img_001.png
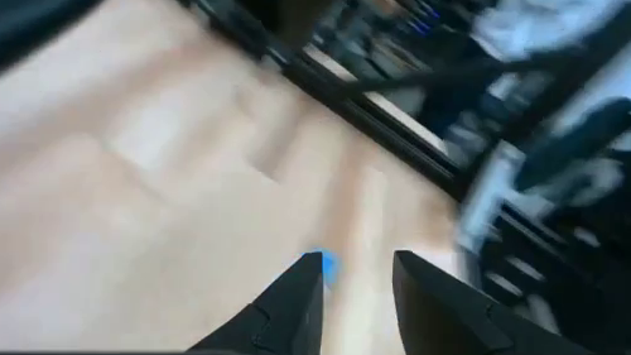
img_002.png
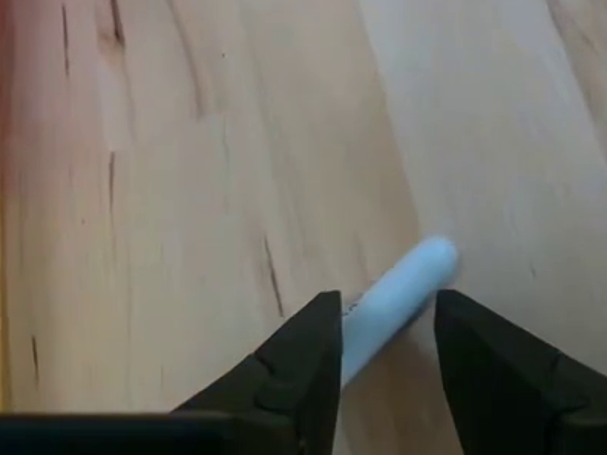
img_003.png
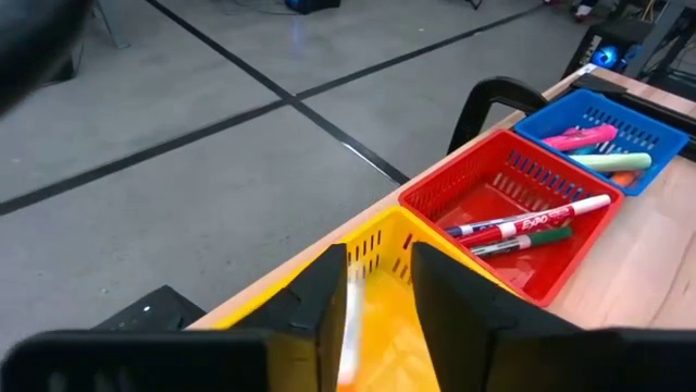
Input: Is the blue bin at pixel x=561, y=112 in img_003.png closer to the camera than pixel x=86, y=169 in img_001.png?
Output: Nope
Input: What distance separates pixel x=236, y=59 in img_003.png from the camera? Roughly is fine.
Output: 2.41 m
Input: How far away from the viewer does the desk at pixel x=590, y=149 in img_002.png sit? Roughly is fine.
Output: 0.09 m
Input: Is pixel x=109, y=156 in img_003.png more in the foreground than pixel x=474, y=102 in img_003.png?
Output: Nope
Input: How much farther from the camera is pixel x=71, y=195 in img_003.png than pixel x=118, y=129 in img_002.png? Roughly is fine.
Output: 1.27 m
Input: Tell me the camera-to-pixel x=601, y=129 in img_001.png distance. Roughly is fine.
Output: 2.06 m
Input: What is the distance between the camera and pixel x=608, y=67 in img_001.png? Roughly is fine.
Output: 0.47 m
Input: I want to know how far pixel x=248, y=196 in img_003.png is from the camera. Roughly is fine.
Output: 1.50 m
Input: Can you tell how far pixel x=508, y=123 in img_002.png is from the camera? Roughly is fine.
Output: 0.10 m
